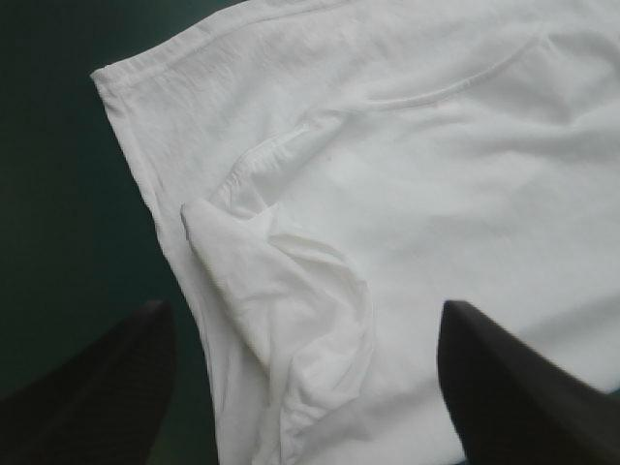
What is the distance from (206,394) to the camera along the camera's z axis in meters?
0.29

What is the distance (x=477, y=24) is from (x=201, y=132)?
8.45 inches

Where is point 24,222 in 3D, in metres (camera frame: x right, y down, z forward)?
(-0.189, 0.009, 0.325)

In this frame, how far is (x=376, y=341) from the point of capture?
29.3cm

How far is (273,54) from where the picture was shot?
33.4 cm

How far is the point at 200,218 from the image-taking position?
0.28m

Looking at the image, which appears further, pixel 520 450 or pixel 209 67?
pixel 209 67

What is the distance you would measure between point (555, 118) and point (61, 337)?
1.184 ft

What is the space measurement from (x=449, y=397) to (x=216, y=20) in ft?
0.98

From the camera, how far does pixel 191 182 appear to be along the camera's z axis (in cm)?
31.3

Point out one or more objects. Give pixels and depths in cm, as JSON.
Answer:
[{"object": "rumpled pocket", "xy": [292, 321], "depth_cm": 26.9}]

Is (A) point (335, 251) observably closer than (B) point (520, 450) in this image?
No

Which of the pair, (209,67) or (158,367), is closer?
(158,367)

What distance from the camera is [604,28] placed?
0.35 metres

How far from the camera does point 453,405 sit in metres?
0.11

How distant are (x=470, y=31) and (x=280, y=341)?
258 mm

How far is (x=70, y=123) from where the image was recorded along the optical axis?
34.4 centimetres

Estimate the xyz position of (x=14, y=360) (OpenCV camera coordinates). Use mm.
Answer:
(-184, 96, 305)
